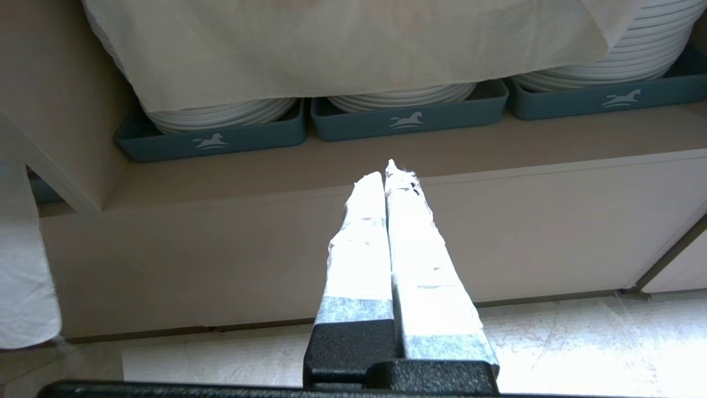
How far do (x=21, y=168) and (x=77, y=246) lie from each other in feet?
0.387

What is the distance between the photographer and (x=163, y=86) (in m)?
0.405

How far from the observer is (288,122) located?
45.2 cm

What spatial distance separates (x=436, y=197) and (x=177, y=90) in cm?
33.4

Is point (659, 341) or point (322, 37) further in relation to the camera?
point (659, 341)

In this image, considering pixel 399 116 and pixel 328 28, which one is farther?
pixel 399 116

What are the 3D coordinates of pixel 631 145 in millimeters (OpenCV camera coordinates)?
(333, -68, 425)

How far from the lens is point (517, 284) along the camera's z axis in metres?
0.631

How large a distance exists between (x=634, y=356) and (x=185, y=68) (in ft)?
2.763

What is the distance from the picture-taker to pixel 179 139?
459 mm

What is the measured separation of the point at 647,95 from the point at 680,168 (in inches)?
3.93

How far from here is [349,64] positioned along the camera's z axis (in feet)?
1.286

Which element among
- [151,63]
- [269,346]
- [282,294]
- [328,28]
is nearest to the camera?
[328,28]

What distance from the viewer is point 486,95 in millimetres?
455

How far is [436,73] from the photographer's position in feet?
1.351

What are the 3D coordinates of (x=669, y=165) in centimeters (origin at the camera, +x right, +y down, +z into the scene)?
(38.7, -4.4, 43.3)

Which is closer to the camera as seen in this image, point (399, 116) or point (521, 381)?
point (399, 116)

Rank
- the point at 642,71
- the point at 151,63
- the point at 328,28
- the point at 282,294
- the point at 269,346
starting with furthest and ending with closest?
the point at 269,346
the point at 282,294
the point at 642,71
the point at 151,63
the point at 328,28

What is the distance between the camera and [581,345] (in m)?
0.643

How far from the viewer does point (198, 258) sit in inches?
20.01

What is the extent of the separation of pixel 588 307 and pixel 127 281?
2.697 ft

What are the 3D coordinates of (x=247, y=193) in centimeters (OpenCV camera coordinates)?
(-13.2, -0.9, 42.7)

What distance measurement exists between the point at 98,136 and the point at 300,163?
0.255m
